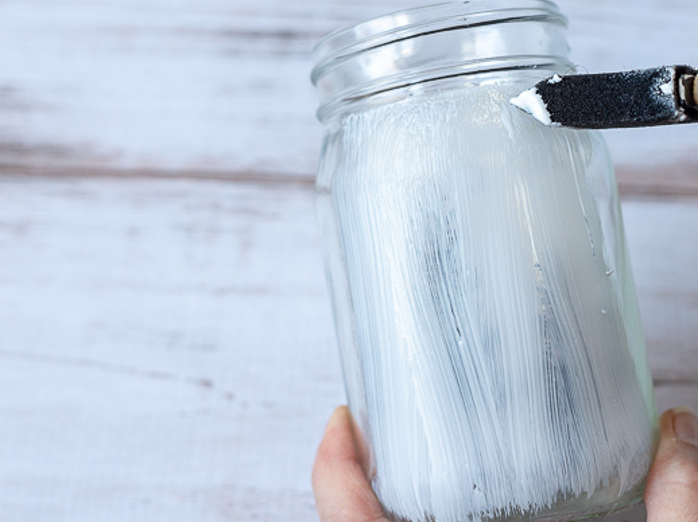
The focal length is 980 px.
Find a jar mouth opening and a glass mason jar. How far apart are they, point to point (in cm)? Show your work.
Jar mouth opening: at (437, 45), depth ≈ 25.6 cm
Glass mason jar: at (479, 276), depth ≈ 24.5 cm
Offset across the image ≈ 6.1 cm
Depth offset = 25.6 - 24.5 = 1.1 cm
Distance = √(offset across the image² + depth offset²) = √(6.1² + 1.1²) = 6.2 cm
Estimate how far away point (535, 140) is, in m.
0.25
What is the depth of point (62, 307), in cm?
34.5
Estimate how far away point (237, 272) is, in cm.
34.5
